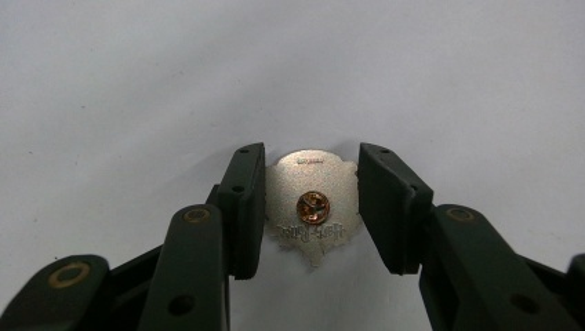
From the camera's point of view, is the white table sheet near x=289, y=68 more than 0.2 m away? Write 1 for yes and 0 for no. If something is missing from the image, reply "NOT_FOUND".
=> 0
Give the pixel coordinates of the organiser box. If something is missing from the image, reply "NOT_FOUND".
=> NOT_FOUND
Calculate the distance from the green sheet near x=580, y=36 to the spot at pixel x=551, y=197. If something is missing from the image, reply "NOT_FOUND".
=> NOT_FOUND
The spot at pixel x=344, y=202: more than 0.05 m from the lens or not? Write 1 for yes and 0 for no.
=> 1
